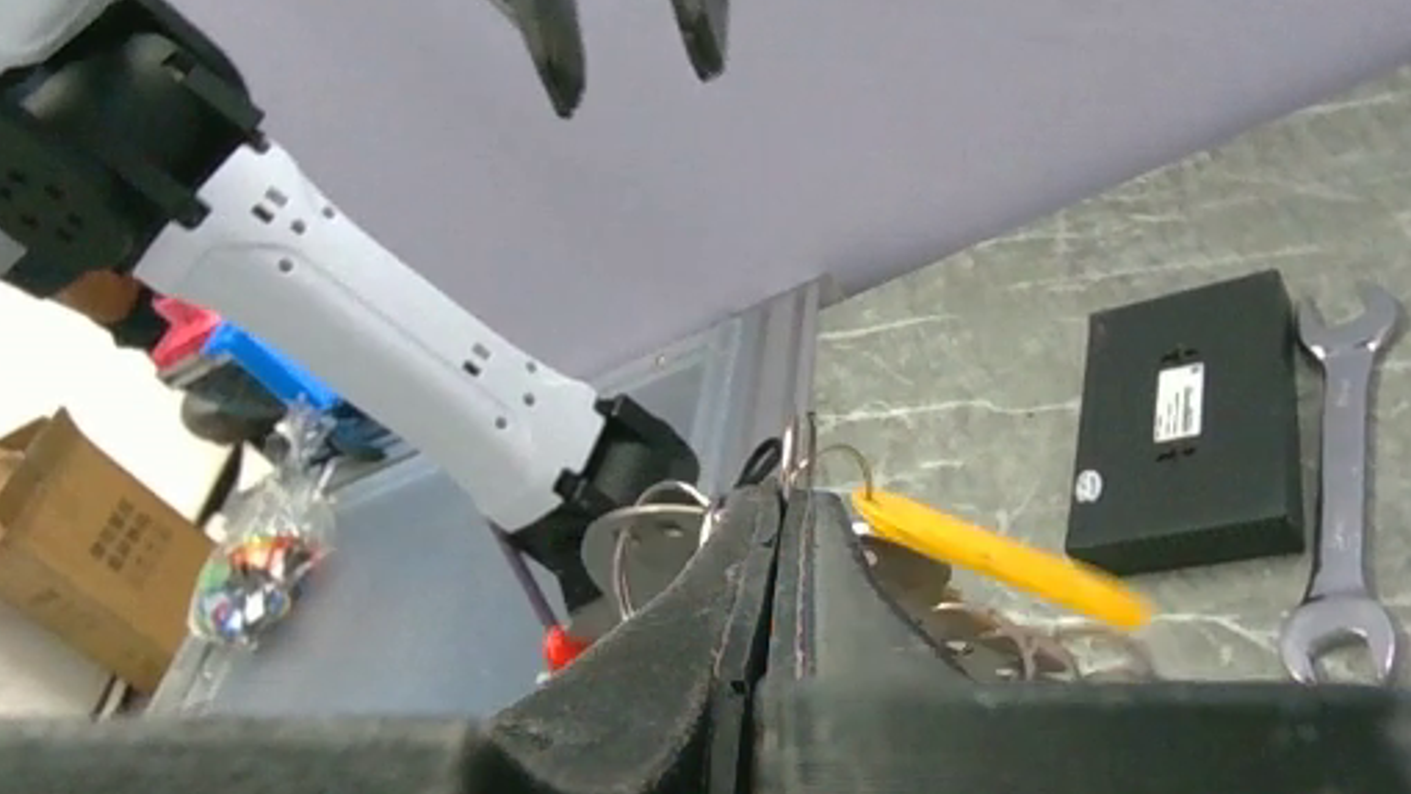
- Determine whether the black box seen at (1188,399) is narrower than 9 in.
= Yes
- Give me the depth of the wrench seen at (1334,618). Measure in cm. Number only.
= 47.1
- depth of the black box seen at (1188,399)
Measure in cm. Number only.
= 56.8
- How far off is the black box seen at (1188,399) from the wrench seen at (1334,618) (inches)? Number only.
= 5.2
